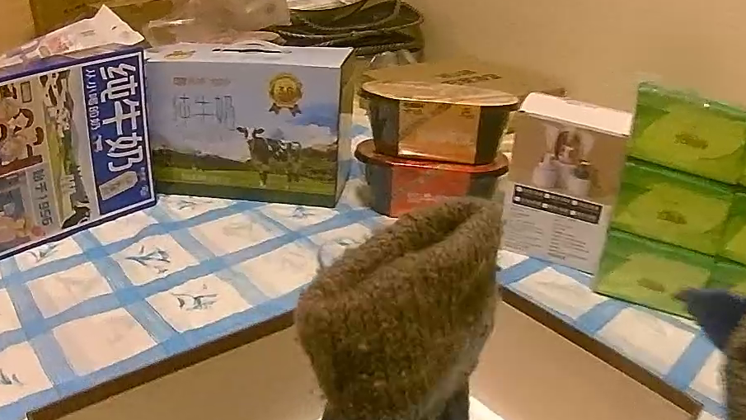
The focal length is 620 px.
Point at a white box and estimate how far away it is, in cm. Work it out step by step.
Pixel: (566, 189)
Edges: (543, 259), (577, 101)
Apparent size = sqrt((577 - 543)^2 + (259 - 101)^2) = 162 px
Physical size: about 19.9 cm
Distance = focal length * physical size / apparent size = 620 * 19.9 / 162 = 76.2 cm
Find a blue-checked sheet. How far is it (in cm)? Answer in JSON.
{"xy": [11, 312], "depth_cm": 58.0}
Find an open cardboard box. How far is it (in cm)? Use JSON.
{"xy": [562, 379], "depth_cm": 44.3}
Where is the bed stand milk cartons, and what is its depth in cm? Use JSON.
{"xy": [42, 155], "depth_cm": 67.3}
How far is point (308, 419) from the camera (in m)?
0.472
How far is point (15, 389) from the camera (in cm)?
48.1
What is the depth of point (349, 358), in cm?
12.2
